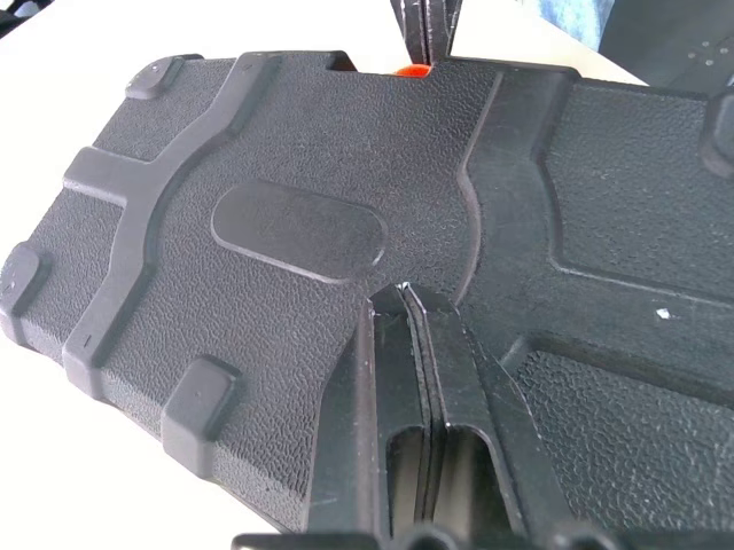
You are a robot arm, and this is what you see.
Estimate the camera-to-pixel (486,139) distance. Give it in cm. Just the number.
12.9

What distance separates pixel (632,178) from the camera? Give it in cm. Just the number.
11.6

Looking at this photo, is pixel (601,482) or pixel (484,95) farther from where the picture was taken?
pixel (484,95)

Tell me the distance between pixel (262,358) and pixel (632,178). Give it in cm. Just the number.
10.8

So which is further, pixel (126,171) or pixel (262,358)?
pixel (126,171)

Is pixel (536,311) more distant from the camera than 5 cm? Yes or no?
Yes

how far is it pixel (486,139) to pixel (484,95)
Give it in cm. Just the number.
1.7

